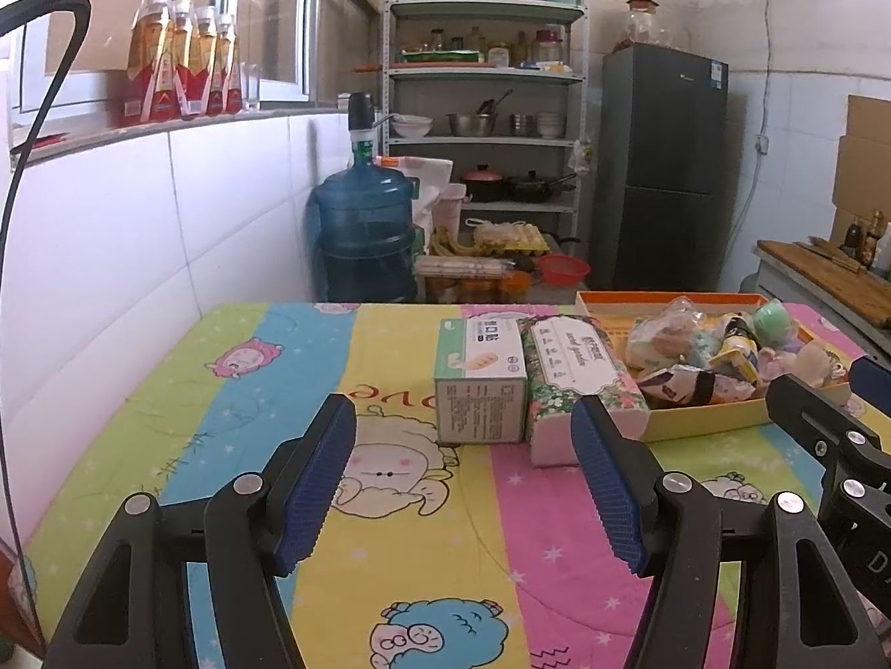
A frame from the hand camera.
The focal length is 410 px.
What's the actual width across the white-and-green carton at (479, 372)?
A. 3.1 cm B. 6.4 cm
B.
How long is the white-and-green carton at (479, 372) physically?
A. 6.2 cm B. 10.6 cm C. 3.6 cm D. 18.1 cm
B.
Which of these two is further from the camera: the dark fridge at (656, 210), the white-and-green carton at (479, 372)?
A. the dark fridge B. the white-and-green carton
A.
